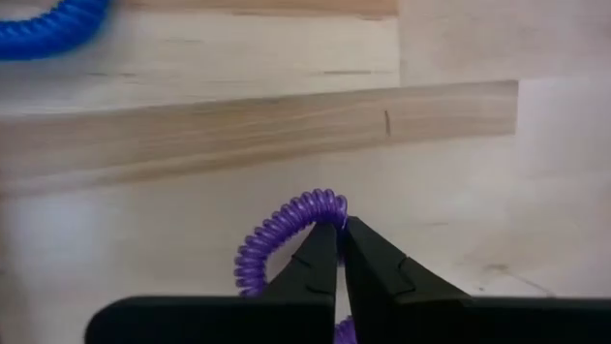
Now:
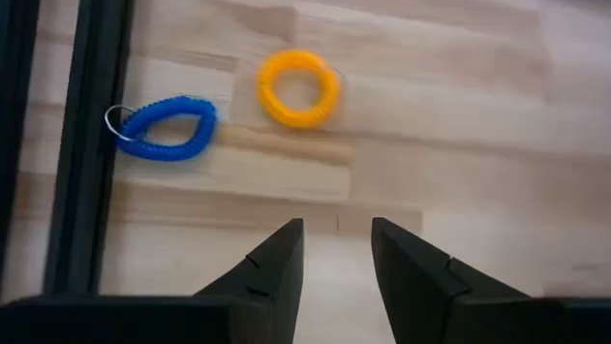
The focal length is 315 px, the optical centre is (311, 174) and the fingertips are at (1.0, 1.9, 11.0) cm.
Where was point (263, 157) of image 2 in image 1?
[229, 21]
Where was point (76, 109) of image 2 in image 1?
out of view
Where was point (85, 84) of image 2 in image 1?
out of view
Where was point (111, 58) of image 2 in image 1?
out of view
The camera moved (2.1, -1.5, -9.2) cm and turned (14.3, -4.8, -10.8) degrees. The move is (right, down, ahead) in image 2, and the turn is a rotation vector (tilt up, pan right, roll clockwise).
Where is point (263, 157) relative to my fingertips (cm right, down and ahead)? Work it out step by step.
Match in image 1: (229, 21)
Lens distortion: small
With the camera's turn undone = (229, 21) rotated by (-14.3, 4.8, 10.8) degrees = (282, 102)
Disparity in y = 102 - 157 = -55 px
Pixels from centre = 102 - 174 = -72 px
Depth = (focal length * move down - pixels from centre * move ahead) / disparity = (315 * (-1.5) - (-72) * (-9.2)) / (-55) = (-472.5 - 662.4) / (-55) = -1134.9 / (-55) = 20.6 cm
Right of the camera = (x - centre x) * depth / focal length = (263 - 311) * 20.6 / 315 = -3.1 cm
Down from the camera = (y - centre y) * depth / focal length = (157 - 174) * 20.6 / 315 = -1.1 cm
From the fingertips = (right, down, depth) - fingertips = (-3.1, -1.1, 20.6) - (1.0, 1.9, 11.0) = (-4.1, -3.0, 9.6) cm
Between the fingers? no
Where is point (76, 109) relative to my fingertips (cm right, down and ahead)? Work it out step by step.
Match in image 1: out of view, so can't triangulate
Estimated depth ~ 17.3 cm
Right of the camera ~ -13.1 cm
Down from the camera ~ -3.6 cm
From the fingertips = (right, down, depth) - fingertips = (-13.1, -3.6, 17.3) - (1.0, 1.9, 11.0) = (-14.1, -5.5, 6.3) cm
Between the fingers? no
